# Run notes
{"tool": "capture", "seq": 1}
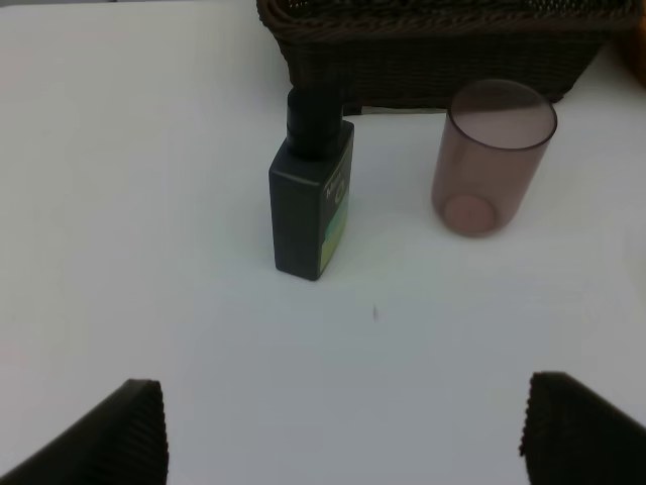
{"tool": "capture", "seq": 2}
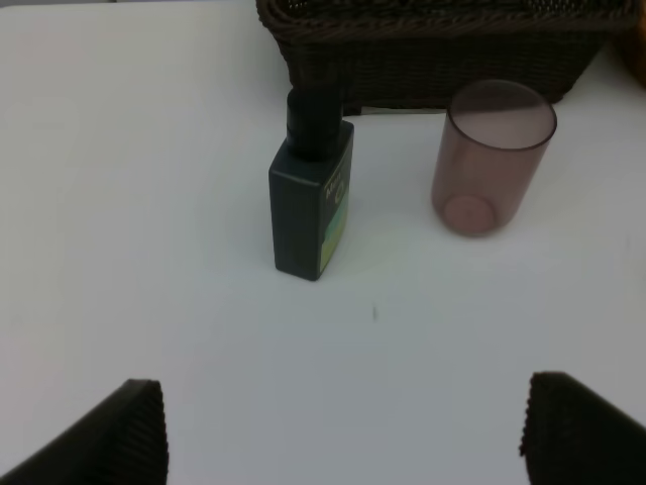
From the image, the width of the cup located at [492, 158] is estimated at six centimetres.
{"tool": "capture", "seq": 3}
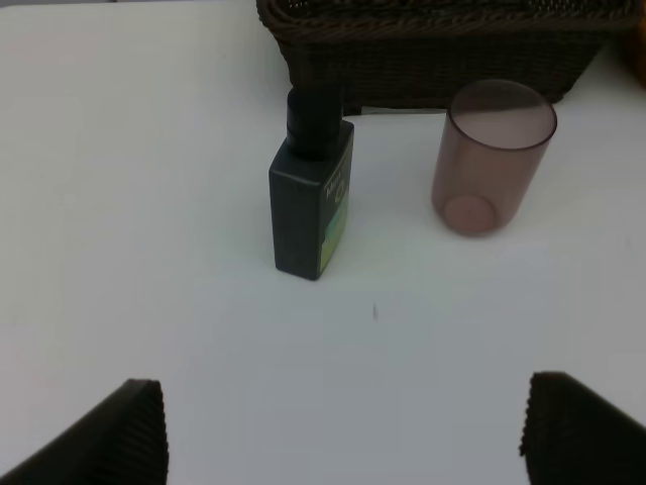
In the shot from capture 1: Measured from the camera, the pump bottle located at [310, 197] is thirty-five centimetres away.
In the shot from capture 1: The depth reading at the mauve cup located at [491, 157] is thirty-eight centimetres.
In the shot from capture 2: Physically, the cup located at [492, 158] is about eleven centimetres in length.
